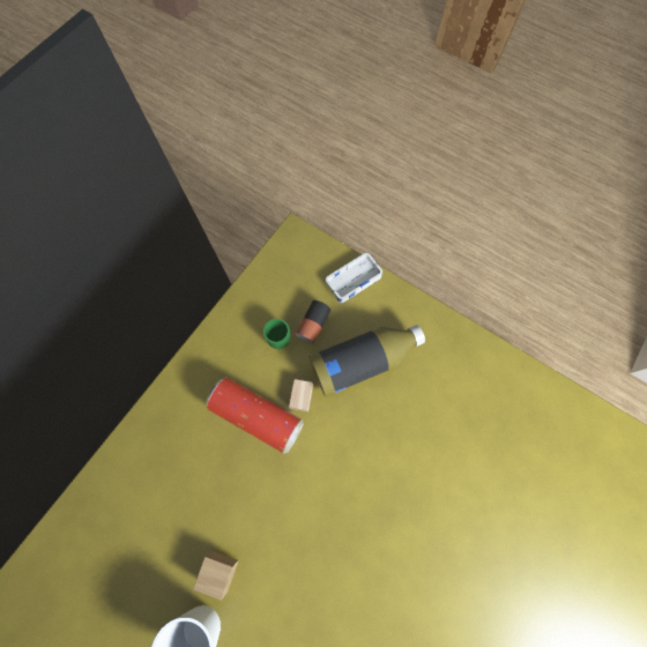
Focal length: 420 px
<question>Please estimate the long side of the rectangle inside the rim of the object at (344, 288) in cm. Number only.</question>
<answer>8.0</answer>
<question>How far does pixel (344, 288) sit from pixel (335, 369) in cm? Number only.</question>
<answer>16.0</answer>
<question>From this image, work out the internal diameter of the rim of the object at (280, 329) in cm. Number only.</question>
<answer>3.4</answer>
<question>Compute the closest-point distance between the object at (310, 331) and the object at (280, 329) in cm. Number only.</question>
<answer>0.8</answer>
